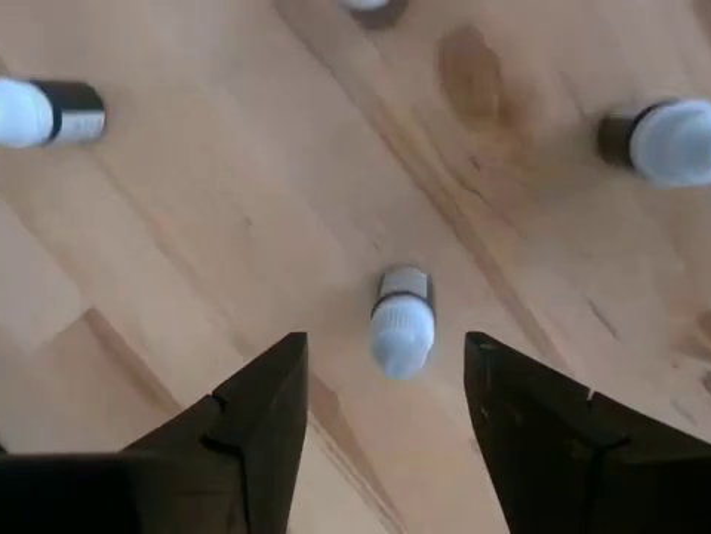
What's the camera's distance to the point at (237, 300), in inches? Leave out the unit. 6.7
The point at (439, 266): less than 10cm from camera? No
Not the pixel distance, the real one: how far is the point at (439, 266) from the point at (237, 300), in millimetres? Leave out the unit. 71
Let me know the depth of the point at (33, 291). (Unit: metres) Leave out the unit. 0.182
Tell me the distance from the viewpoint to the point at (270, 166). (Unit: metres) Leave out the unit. 0.153
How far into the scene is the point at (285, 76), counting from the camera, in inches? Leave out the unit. 5.6
